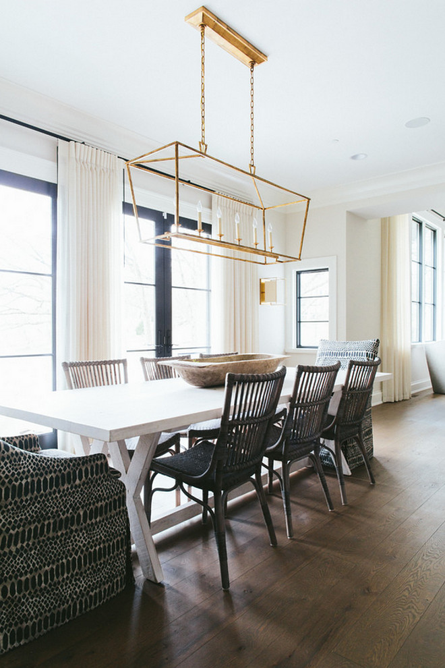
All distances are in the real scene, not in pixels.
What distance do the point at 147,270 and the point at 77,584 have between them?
3.29 m

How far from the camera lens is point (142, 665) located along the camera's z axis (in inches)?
57.4

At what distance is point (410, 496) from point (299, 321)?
3553 mm

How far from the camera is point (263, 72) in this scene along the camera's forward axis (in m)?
3.13

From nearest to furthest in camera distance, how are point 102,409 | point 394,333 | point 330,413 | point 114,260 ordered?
1. point 102,409
2. point 330,413
3. point 114,260
4. point 394,333

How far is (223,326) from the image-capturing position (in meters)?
5.16

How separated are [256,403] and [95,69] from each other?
2.57 meters

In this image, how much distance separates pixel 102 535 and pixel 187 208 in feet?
12.4

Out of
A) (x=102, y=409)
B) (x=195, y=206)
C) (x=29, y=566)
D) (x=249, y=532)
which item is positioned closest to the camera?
(x=29, y=566)

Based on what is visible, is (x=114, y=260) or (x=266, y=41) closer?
(x=266, y=41)

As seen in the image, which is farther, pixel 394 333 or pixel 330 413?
pixel 394 333

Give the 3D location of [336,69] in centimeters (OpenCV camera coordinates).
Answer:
(78, -182, 311)

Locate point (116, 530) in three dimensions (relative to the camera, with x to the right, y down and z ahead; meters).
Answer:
(-0.43, 0.79, 1.82)

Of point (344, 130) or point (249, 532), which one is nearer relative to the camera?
point (249, 532)

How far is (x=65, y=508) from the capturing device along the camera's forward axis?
1652 millimetres

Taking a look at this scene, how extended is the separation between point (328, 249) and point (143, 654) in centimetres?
513

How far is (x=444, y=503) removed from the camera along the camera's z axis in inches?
112

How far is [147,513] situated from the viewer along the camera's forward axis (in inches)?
90.7

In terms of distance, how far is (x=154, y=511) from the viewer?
8.93ft

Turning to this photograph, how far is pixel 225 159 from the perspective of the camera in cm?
479

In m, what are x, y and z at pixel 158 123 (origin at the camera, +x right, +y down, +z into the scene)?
(-0.55, -1.83, 3.92)

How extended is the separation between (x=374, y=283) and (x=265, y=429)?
16.0 ft

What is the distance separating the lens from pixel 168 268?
4.75 m
